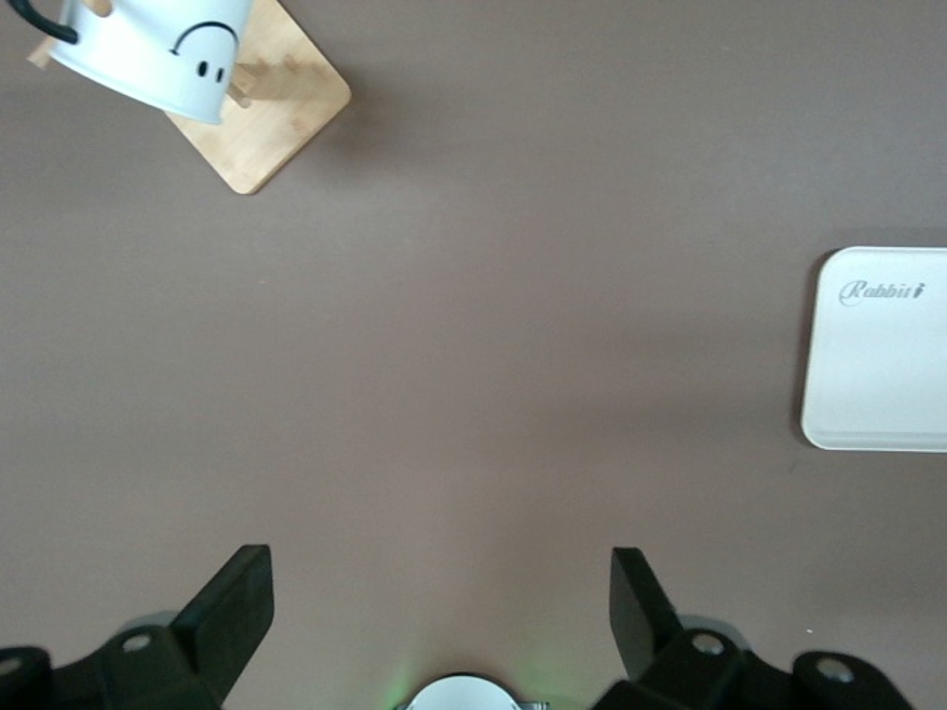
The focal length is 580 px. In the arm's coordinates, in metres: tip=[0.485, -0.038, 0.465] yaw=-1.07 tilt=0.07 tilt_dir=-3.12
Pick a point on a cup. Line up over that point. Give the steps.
Cup: at (166, 52)
Spot straight below the gripper: (482, 354)
Error right in the picture ≈ -0.165 m
Error up in the picture ≈ 0.212 m
Picture right, in the arm's axes = (cos(yaw), sin(yaw)) = (cos(-1.07), sin(-1.07)) = (0.480, -0.877)
Picture up, in the arm's axes = (-sin(yaw), cos(yaw)) = (0.877, 0.480)
Move = error right * picture right + error up * picture up = -0.165 * (0.480, -0.877) + 0.212 * (0.877, 0.480) = (0.107, 0.246) m
Target = tip + move = (0.485, -0.038) + (0.107, 0.246) = (0.592, 0.208) m
Distance to move = sqrt(0.107^2 + 0.246^2) = 0.268 m
Lined up to begin with (within 0.02 m)? 0.268 >= 0.02, so no
